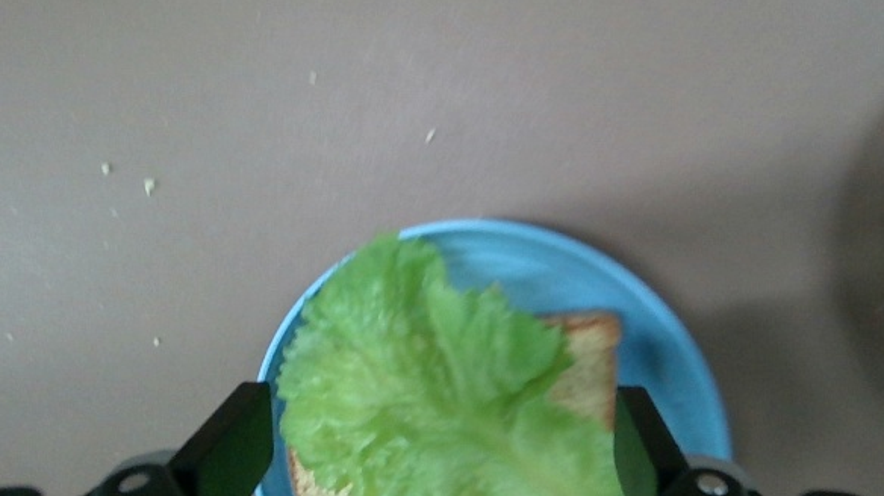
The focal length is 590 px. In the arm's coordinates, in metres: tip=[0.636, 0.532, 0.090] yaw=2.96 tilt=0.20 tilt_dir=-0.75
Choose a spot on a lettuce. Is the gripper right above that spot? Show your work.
Lettuce: pixel (415, 381)
Going straight down, the gripper lands at: (484, 341)
Error right in the picture ≈ -0.025 m
Error up in the picture ≈ -0.015 m
Picture right, in the arm's axes = (cos(yaw), sin(yaw)) = (cos(2.96), sin(2.96)) = (-0.984, 0.181)
Picture up, in the arm's axes = (-sin(yaw), cos(yaw)) = (-0.181, -0.984)
Move = error right · picture right + error up · picture up = -0.025 · (-0.984, 0.181) + (-0.015) · (-0.181, -0.984) = (0.027, 0.010) m
Goal = tip + move = (0.636, 0.532) + (0.027, 0.010) = (0.663, 0.542) m
Length of the move = √(0.027² + 0.010²) = 0.029 m
Lined up (within 0.02 m)? 0.029 ≥ 0.02, so no
